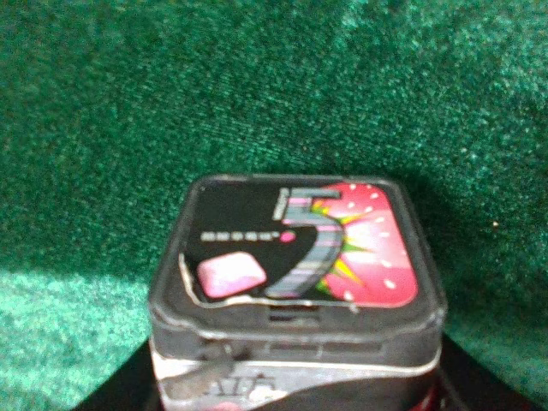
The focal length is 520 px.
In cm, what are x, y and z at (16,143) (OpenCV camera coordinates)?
(-7.1, -1.7, 14.4)

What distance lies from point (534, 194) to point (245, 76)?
0.268 ft

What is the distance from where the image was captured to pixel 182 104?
0.443ft

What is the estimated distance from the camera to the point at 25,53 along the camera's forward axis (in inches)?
5.18

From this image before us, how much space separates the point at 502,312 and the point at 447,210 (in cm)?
4.0

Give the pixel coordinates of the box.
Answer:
(295,248)

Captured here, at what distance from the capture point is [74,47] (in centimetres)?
13.0

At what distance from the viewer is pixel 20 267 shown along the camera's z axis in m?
0.16

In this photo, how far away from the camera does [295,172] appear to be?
0.463 feet

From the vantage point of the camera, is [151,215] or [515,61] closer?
[515,61]

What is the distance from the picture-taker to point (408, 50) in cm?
12.5

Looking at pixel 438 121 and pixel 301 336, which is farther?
pixel 438 121

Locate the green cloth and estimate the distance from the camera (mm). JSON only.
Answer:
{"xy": [172, 86], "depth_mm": 133}

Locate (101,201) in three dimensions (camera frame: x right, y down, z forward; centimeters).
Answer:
(-5.0, -0.1, 15.1)

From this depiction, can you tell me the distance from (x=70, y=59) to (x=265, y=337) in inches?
3.79

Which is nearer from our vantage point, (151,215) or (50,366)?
(151,215)

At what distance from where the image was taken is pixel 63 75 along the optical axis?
13.4 cm

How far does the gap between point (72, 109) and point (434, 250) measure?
10.6 centimetres

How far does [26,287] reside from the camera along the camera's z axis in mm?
168
